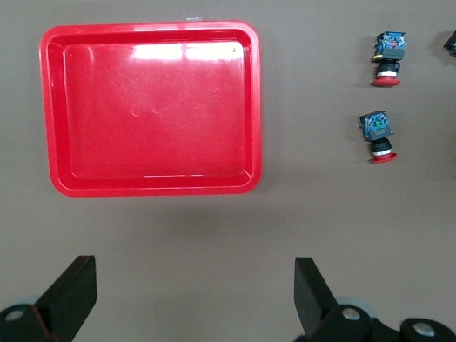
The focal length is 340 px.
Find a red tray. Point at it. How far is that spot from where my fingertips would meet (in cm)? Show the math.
Where the fingertips would meet: at (196, 264), depth ≈ 16.4 cm
Red tray: at (154, 103), depth ≈ 54.0 cm
Forward = object depth - fingertip depth = 54.0 - 16.4 = 37.6 cm
Right of the fingertips ≈ -9.1 cm
Down from the fingertips ≈ -11.6 cm
Total distance = sqrt(forward^2 + right^2 + down^2) = sqrt(37.6^2 + (-9.1)^2 + (-11.6)^2) = 40.4 cm
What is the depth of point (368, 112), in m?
0.542
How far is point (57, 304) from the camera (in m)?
0.115
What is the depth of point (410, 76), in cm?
53.5
